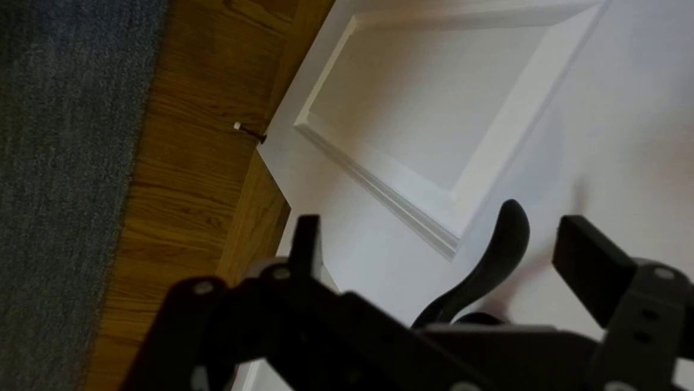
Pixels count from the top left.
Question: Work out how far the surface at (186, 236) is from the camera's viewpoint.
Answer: 1.140 meters

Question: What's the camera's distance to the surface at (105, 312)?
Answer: 1.127 meters

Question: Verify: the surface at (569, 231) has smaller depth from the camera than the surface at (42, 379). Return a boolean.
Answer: true

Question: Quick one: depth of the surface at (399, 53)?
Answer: 0.608 meters

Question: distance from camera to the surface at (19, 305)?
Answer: 1.051 meters

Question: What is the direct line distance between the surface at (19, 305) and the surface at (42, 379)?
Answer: 0.216 meters

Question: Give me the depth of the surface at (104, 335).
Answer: 1.144 meters

